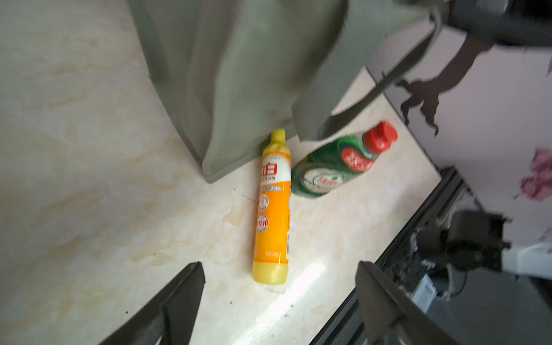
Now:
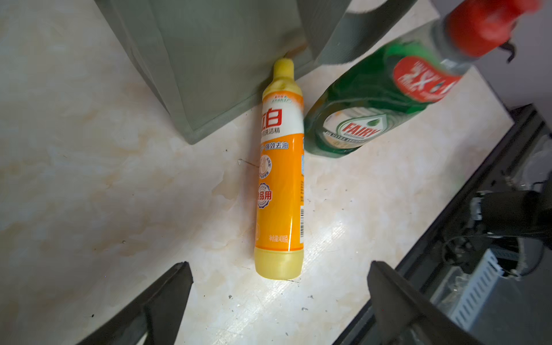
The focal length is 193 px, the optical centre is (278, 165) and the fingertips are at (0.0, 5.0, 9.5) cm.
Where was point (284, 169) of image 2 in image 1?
[277, 205]
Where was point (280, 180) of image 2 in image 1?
[274, 212]
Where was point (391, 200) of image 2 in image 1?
[353, 233]
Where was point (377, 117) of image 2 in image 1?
[337, 175]
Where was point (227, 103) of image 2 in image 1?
[238, 155]
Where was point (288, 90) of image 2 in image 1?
[281, 151]
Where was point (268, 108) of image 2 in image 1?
[267, 162]
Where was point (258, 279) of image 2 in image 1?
[253, 289]
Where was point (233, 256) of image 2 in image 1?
[235, 270]
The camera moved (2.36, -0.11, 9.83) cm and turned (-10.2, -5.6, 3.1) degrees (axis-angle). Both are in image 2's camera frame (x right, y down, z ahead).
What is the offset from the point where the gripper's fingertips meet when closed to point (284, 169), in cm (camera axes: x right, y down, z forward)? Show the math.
In image 1: (277, 205)
Lens distortion: small
Corrected for the turn = (277, 205) rotated by (10.2, 5.6, -3.1) degrees = (297, 170)
Shift in x = 297 - 284 = 13 px
Pixels from centre = 297 - 278 = 19 px
Depth = (focal length * move right - pixels from centre * move ahead) / shift = (193 * 2.36 - 19 * 9.83) / 13 = (455.48 - 186.77) / 13 = 268.71 / 13 = 20.7 cm
Right of the camera = (x - centre x) * depth / focal length = (284 - 278) * 20.7 / 193 = 0.6 cm
Down from the camera = (y - centre y) * depth / focal length = (169 - 165) * 20.7 / 193 = 0.4 cm
From the fingertips = (right, down, depth) - fingertips = (0.6, 0.4, 20.7) - (0.0, 5.0, 9.5) = (0.6, -4.6, 11.2) cm
Between the fingers? no
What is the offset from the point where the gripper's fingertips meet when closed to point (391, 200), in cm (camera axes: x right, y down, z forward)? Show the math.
In image 1: (353, 233)
Lens distortion: small
Corrected for the turn = (353, 233) rotated by (10.2, 5.6, -3.1) degrees = (374, 194)
Shift in x = 374 - 391 = -17 px
Pixels from centre = 374 - 278 = 96 px
Depth = (focal length * move right - pixels from centre * move ahead) / shift = (193 * 2.36 - 96 * 9.83) / (-17) = (455.48 - 943.68) / (-17) = -488.2 / (-17) = 28.7 cm
Right of the camera ≈ 16.8 cm
Down from the camera ≈ 4.9 cm
From the fingertips = (right, down, depth) - fingertips = (16.8, 4.9, 28.7) - (0.0, 5.0, 9.5) = (16.8, -0.1, 19.2) cm
Between the fingers? no
